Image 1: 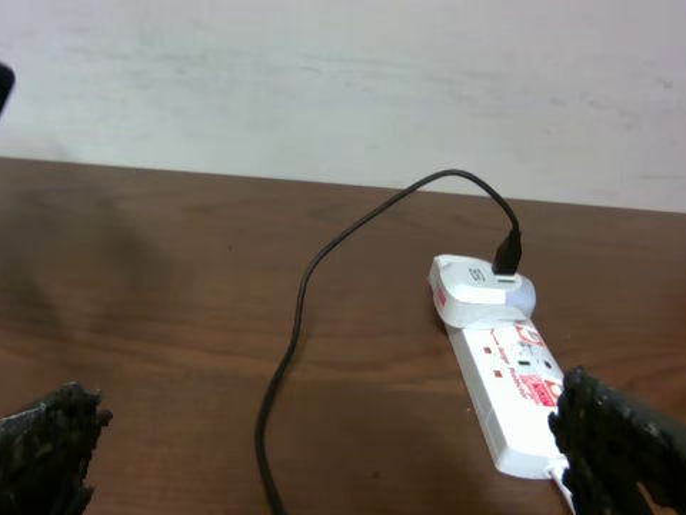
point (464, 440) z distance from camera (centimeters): 28.8
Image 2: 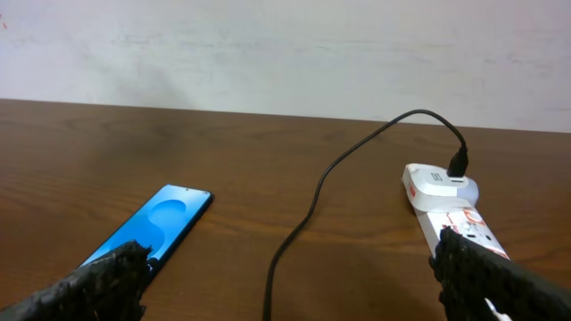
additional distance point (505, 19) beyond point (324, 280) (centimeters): 20.3
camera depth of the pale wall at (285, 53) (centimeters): 55.5
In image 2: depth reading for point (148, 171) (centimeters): 43.3
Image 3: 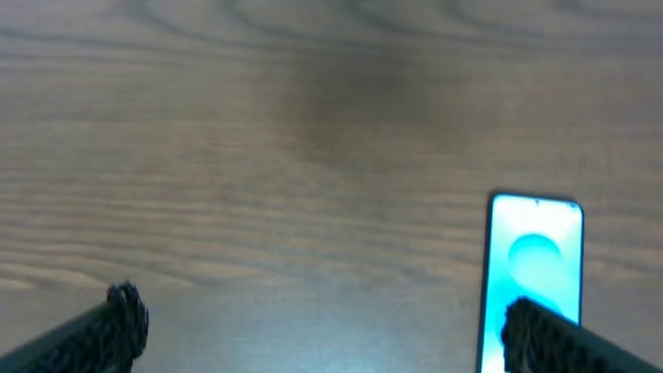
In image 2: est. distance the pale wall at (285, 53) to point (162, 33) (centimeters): 24.8
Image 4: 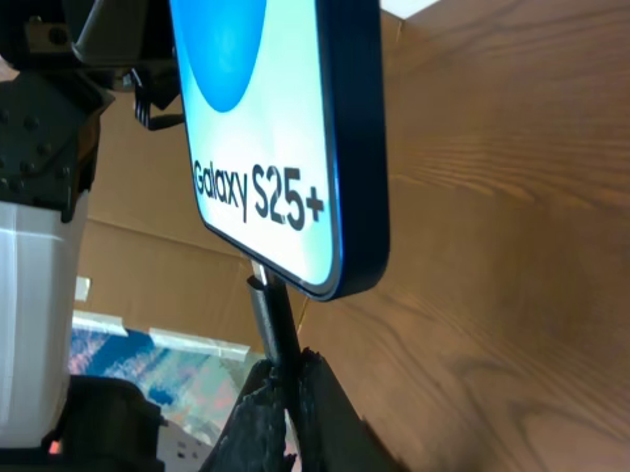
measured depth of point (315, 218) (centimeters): 5.7
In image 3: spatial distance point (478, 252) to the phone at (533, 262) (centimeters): 4.1
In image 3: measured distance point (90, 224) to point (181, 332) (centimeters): 12.0
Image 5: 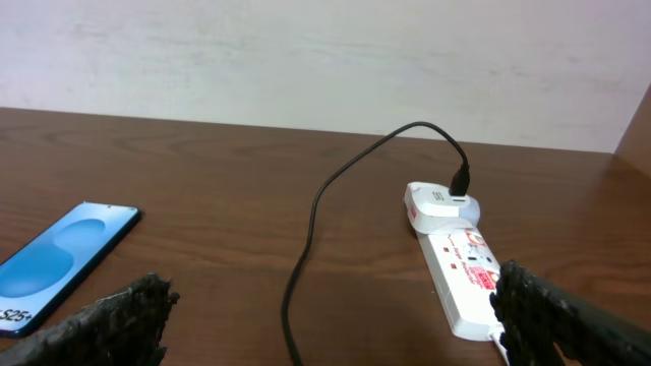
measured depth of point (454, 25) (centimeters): 50.6
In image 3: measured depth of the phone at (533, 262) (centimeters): 30.0
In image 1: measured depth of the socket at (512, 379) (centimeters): 29.7
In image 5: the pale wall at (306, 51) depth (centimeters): 53.3
